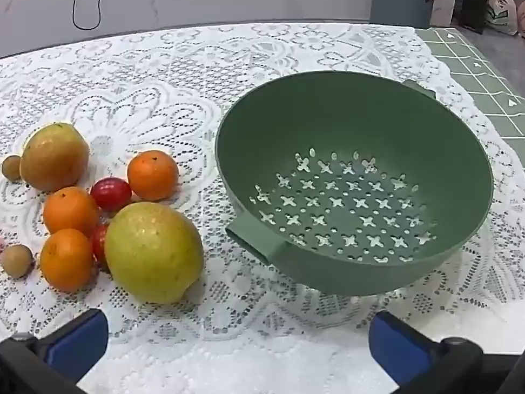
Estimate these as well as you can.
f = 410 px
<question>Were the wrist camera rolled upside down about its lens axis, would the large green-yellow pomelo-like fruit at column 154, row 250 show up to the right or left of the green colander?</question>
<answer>Right.</answer>
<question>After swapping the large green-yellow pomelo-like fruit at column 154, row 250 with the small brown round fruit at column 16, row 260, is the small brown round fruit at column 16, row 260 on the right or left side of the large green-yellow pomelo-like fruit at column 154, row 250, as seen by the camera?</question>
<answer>Right.</answer>
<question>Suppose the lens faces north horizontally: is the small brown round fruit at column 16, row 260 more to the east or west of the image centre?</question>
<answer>West.</answer>
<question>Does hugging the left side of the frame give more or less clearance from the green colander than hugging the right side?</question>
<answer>More.</answer>
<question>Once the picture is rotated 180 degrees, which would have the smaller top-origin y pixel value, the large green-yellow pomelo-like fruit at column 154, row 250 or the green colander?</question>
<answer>The large green-yellow pomelo-like fruit.</answer>
